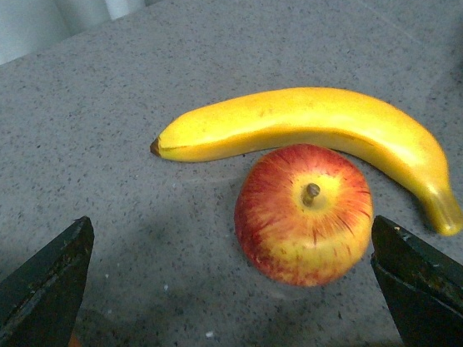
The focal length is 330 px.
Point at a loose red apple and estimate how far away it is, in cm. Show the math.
Location: (302, 213)
Opposite edges: (287, 283), (321, 148)
Span in the image = √((321 - 287)² + (283 - 148)²) = 139 px
Physical span ≈ 6.9 cm
Depth = focal length · physical span / span in the image = 330 · 6.9 / 139 = 16.4 cm
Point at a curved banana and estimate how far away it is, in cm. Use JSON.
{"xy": [305, 126], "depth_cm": 21.4}
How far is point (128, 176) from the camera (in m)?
0.238
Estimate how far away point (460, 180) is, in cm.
22.0
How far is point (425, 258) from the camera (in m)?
0.078
